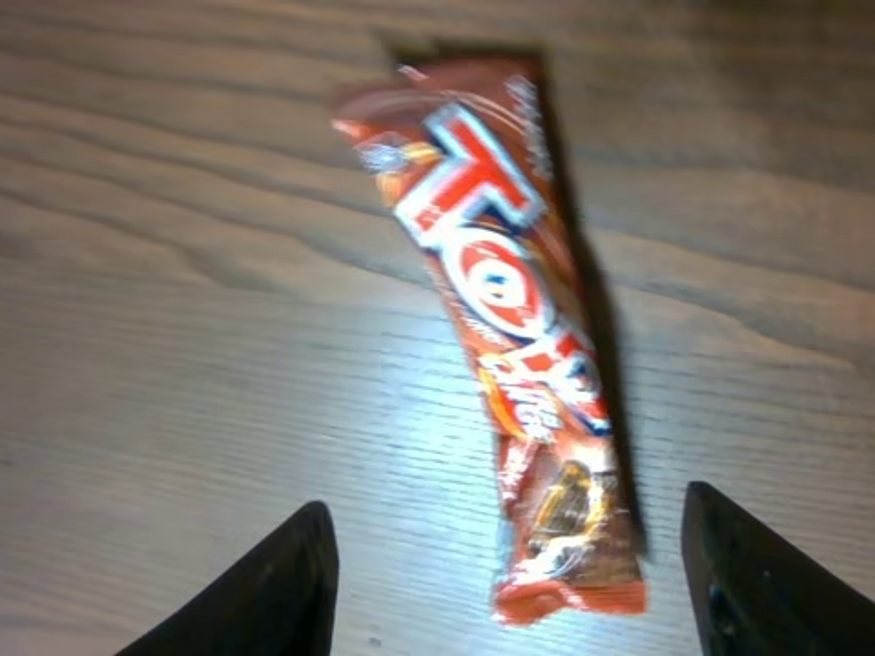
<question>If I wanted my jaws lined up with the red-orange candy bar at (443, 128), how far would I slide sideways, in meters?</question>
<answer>Left 0.012 meters</answer>
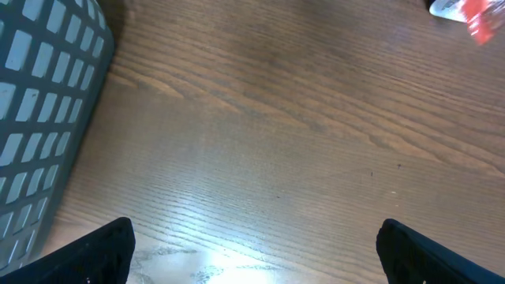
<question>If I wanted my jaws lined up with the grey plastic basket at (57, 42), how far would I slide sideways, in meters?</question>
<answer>Left 0.157 meters</answer>
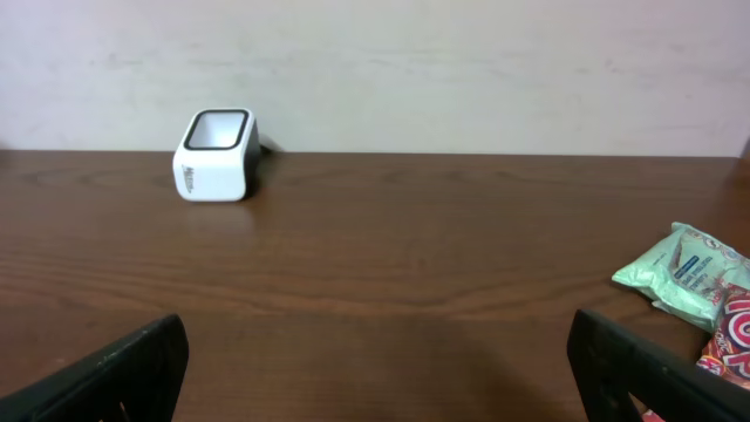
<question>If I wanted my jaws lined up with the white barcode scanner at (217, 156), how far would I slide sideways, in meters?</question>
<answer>Left 0.188 meters</answer>
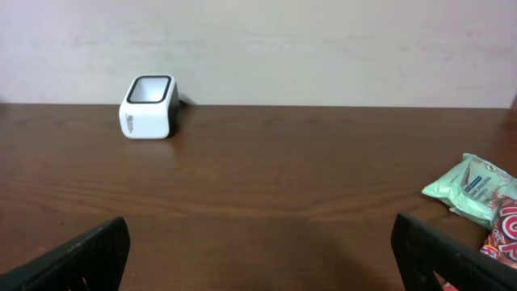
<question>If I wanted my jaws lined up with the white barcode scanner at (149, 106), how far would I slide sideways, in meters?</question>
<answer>Left 0.189 meters</answer>
